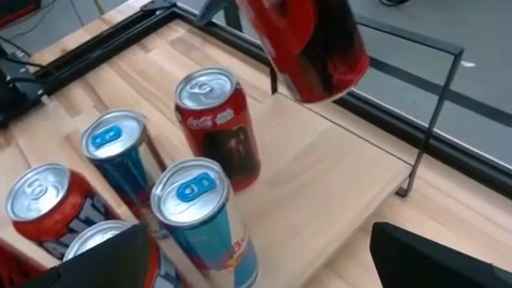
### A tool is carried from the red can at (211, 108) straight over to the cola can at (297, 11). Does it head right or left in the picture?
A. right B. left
A.

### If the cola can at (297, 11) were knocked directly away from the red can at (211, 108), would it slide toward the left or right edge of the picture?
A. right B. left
A.

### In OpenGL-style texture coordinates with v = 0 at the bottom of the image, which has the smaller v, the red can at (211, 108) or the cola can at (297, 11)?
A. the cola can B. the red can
B.

